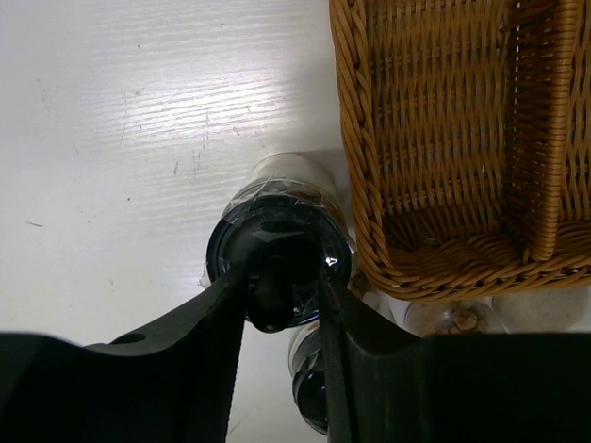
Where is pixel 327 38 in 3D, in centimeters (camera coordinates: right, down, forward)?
(2.0, -11.1, 22.5)

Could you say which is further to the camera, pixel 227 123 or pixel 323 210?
pixel 227 123

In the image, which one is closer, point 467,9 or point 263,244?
point 263,244

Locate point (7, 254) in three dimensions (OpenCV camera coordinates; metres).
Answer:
(-0.218, 0.025, 0.276)

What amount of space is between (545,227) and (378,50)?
136mm

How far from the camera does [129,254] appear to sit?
10.76 inches

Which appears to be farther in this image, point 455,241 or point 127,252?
point 127,252

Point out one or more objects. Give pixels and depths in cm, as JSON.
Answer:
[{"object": "black-capped bottle", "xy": [277, 236], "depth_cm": 14.7}]

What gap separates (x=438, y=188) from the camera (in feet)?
0.798

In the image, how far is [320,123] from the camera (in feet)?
0.789

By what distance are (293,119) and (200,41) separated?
7.4 centimetres

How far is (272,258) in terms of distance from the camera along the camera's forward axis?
0.144m

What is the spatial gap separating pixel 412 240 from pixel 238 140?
0.446ft

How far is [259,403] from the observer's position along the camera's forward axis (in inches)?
12.39

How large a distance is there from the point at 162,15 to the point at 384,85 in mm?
141

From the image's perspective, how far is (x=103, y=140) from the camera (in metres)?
0.248

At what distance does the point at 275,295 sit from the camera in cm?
12.1

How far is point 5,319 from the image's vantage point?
0.295m
